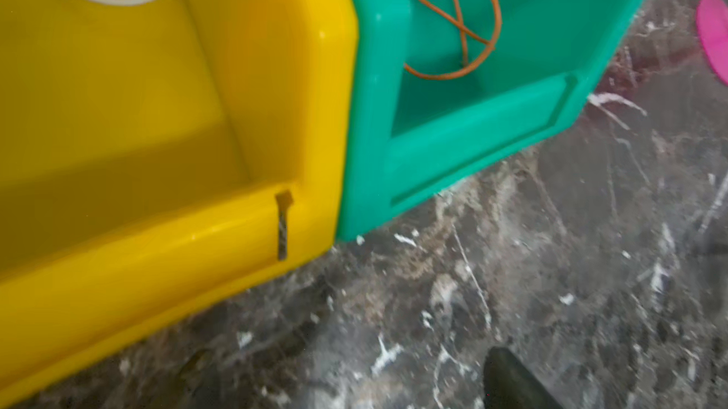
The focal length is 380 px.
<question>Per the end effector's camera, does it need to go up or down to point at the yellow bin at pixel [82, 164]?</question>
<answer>Up</answer>
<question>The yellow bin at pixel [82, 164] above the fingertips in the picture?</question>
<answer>Yes</answer>
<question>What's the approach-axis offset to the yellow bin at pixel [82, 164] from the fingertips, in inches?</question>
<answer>Roughly 1.4 inches</answer>
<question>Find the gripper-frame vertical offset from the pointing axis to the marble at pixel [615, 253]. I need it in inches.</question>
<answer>2.0 inches down</answer>
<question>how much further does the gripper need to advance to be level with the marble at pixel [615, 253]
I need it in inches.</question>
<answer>Roughly 4.1 inches</answer>
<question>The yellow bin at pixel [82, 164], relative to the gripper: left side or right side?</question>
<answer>Left</answer>
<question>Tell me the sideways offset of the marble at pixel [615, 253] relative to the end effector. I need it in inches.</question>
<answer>5.8 inches right</answer>
